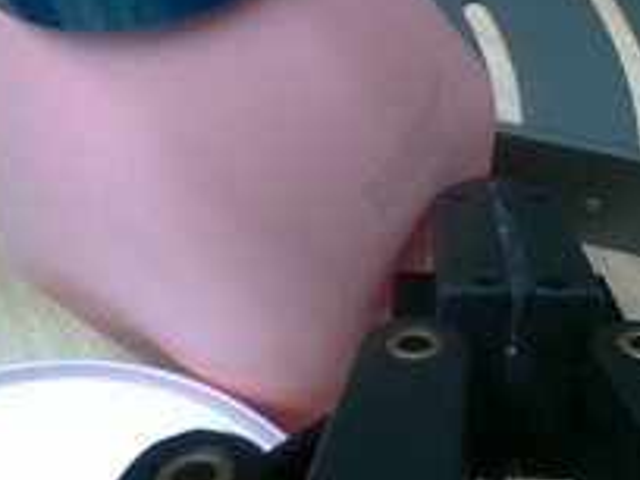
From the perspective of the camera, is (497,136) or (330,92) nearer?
(330,92)

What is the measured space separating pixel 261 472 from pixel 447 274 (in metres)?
0.03

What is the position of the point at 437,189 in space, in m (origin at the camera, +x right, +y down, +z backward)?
(0.019, -0.008, -0.107)

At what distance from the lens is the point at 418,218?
102mm

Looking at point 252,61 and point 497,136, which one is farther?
point 497,136

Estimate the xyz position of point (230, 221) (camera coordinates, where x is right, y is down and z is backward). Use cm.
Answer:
(-1.1, -0.3, -9.4)

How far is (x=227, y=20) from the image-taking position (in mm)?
79

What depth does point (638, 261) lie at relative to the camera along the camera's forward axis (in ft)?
0.54

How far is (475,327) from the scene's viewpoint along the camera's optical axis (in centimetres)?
7.7

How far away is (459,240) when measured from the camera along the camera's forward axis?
0.286 ft

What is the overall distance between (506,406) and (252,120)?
4.6 cm

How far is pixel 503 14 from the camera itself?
203 mm

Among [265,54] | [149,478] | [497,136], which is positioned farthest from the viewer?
[497,136]

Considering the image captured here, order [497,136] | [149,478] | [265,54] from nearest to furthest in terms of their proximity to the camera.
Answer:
[149,478] < [265,54] < [497,136]

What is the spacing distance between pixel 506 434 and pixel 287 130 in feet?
0.15

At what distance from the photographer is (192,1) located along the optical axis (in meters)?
0.07

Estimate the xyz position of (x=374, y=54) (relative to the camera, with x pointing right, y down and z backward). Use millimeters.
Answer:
(7, -24, -88)

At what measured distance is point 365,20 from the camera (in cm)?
8.7

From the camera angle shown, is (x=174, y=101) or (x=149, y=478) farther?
(x=174, y=101)

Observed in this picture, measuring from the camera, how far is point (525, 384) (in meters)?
0.08

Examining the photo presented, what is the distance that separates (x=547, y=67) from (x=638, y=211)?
60mm

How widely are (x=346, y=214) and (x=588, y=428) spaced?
40mm
